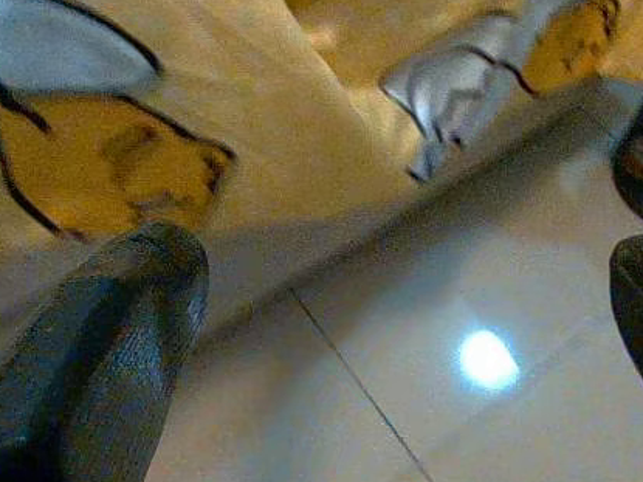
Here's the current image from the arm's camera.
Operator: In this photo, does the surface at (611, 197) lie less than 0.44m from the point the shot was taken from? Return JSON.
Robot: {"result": false}
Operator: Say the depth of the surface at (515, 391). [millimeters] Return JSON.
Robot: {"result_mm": 741}
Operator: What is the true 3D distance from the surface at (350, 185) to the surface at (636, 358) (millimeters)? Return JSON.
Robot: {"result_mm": 419}
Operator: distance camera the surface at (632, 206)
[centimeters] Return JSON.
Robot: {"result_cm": 83.7}
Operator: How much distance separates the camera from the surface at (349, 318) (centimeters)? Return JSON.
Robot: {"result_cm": 78.2}
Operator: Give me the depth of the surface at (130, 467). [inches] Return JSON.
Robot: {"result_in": 3.0}
